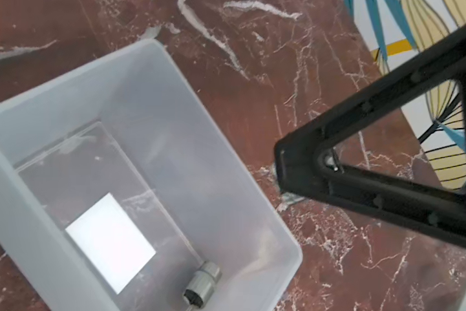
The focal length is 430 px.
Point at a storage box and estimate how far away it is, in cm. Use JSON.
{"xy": [113, 130], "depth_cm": 27.9}
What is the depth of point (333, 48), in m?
0.53
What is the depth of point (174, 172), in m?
0.27
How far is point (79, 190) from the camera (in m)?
0.25
